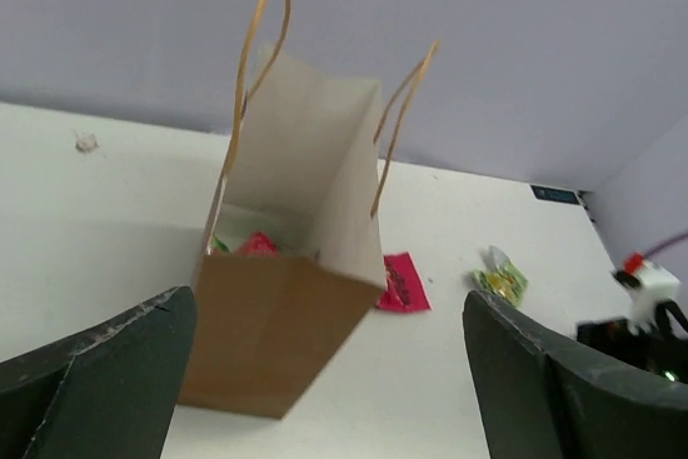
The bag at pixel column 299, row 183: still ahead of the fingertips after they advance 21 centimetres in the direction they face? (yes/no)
Yes
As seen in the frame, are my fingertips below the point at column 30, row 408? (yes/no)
No
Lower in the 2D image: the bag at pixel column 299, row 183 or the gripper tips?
The gripper tips
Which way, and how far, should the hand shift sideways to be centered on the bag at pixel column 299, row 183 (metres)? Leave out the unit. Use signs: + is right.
-0.044
